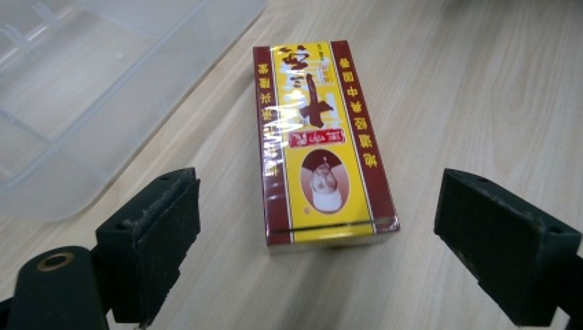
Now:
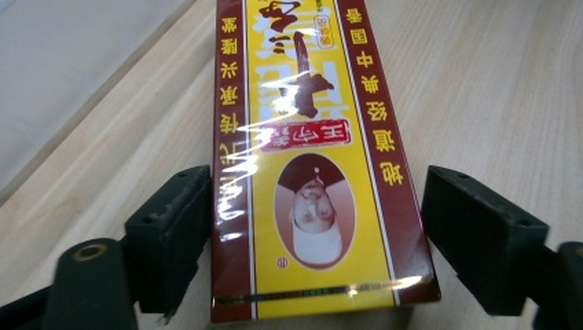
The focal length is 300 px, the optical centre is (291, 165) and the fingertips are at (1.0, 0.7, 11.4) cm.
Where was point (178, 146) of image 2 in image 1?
[227, 148]
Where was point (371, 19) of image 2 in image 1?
[356, 65]
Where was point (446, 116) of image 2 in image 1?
[408, 127]
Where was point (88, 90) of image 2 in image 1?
[164, 112]
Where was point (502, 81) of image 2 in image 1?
[445, 105]
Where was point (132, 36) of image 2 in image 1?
[192, 75]
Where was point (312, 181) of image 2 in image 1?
[322, 165]
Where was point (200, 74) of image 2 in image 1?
[238, 100]
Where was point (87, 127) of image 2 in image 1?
[161, 136]
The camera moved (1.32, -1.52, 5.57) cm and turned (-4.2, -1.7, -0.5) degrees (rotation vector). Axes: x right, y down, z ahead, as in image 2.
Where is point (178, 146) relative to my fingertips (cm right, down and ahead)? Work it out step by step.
Same point in image 1: (227, 148)
Lens distortion: small
With the camera's turn undone = (227, 148) rotated by (4.2, 1.7, 0.5) degrees = (236, 125)
Disparity in x = 236 - 178 = 58 px
Pixels from centre = 236 - 291 = -55 px
Depth = (focal length * move right - pixels from centre * move ahead) / disparity = (300 * 1.32 - (-55) * 5.57) / 58 = (396 - (-306.35)) / 58 = 702.35 / 58 = 12.1 cm
Right of the camera = (x - centre x) * depth / focal length = (178 - 291) * 12.1 / 300 = -4.6 cm
Down from the camera = (y - centre y) * depth / focal length = (146 - 165) * 12.1 / 300 = -0.8 cm
From the fingertips = (right, down, depth) - fingertips = (-4.6, -0.8, 12.1) - (1.0, 0.7, 11.4) = (-5.6, -1.5, 0.7) cm
Would closing now pinch that exact spot? no
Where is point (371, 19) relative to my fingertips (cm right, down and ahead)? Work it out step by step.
Same point in image 1: (356, 65)
Lens distortion: small, but the shift is too small to rely on once the turn is undone
Depth by eye ≈ 14.4 cm
Right of the camera = (x - centre x) * depth / focal length = (371 - 291) * 14.4 / 300 = 3.8 cm
Down from the camera = (y - centre y) * depth / focal length = (19 - 165) * 14.4 / 300 = -7.0 cm
From the fingertips = (right, down, depth) - fingertips = (3.8, -7.0, 14.4) - (1.0, 0.7, 11.4) = (2.8, -7.7, 3.0) cm
Would closing now pinch that exact spot? no
